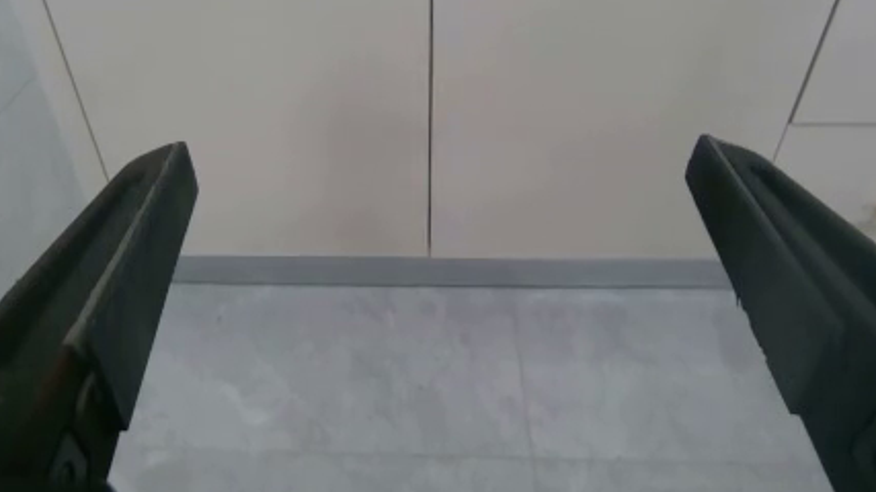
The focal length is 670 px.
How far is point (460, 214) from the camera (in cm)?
87.8
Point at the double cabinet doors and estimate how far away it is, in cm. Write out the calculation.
Pixel: (273, 58)
Edge pixels: (60, 35), (819, 35)
Size in the image = 819 - 60 = 759 px
True size ≈ 81.6 cm
Distance from the camera = focal length * true size / size in the image = 670 * 81.6 / 759 = 72.0 cm
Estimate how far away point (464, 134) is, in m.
0.793
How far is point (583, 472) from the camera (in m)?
0.803
